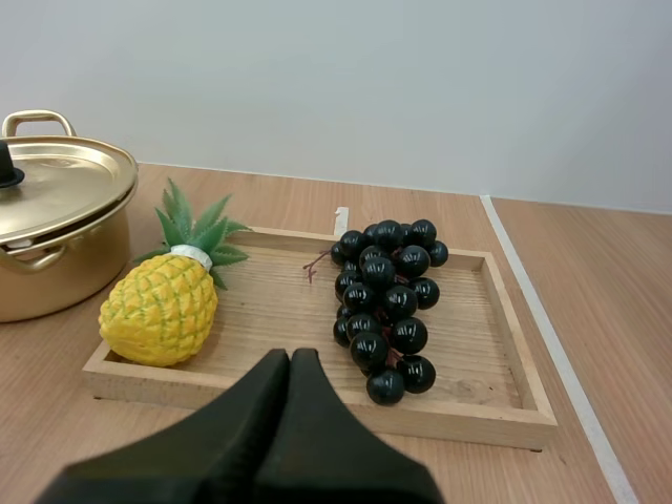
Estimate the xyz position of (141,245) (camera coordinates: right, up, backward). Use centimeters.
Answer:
(-17.4, 1.0, -35.6)

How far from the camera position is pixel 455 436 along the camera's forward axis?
0.748ft

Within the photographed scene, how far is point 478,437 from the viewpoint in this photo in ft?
0.745

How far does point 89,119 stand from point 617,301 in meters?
0.567

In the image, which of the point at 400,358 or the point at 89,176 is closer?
the point at 400,358

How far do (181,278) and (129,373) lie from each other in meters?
0.059

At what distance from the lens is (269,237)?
34.5 cm

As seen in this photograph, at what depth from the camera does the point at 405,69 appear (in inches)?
15.88

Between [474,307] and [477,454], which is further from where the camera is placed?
[474,307]

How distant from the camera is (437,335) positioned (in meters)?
0.284

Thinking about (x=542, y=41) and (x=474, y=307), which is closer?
(x=474, y=307)

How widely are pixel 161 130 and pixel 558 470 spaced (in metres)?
0.479

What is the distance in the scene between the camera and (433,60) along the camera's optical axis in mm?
396

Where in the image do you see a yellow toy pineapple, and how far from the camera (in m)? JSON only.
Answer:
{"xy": [163, 303], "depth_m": 0.215}

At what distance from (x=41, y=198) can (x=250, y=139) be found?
0.769 feet

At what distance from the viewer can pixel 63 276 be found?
0.875ft

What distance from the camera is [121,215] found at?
11.59 inches

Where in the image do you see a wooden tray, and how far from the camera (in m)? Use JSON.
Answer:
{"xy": [494, 415], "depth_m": 0.220}

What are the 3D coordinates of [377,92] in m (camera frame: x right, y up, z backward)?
(0.040, 0.169, -0.419)
